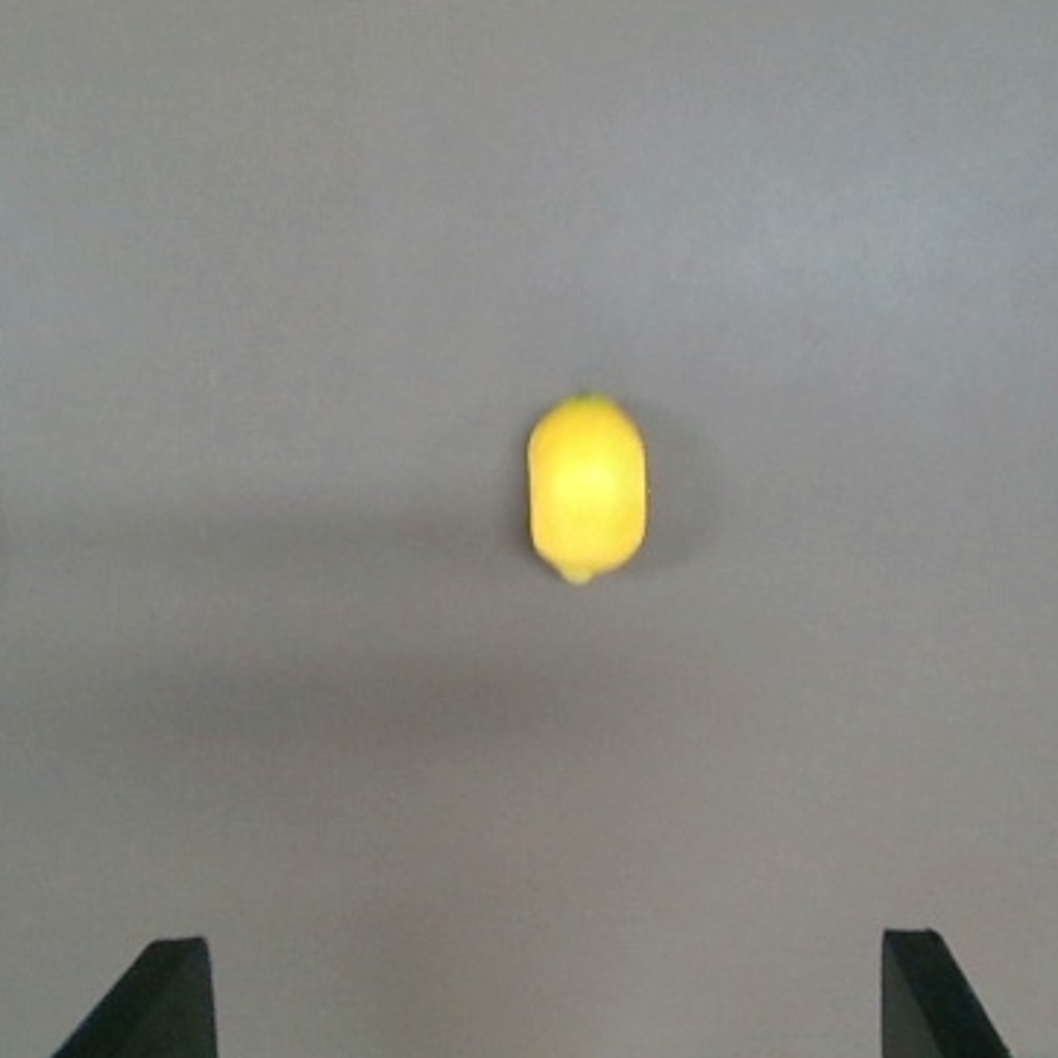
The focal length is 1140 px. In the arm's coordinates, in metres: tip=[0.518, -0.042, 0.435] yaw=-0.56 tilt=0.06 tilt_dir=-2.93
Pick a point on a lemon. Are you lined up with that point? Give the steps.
Lemon: pixel (587, 446)
Where the gripper would land: (624, 538)
Offset right in the image ≈ -0.016 m
Offset up in the image ≈ 0.045 m
Image right, in the arm's axes = (cos(yaw), sin(yaw)) = (cos(-0.56), sin(-0.56)) = (0.847, -0.531)
Image up, in the arm's axes = (-sin(yaw), cos(yaw)) = (0.531, 0.847)
Move = offset right * image right + offset up * image up = -0.016 * (0.847, -0.531) + 0.045 * (0.531, 0.847) = (0.010, 0.047) m
Goal = tip + move = (0.518, -0.042) + (0.010, 0.047) = (0.528, 0.005) m
Distance to move = sqrt(0.010^2 + 0.047^2) = 0.048 m
Lined up (within 0.02 m)? 0.048 >= 0.02, so no
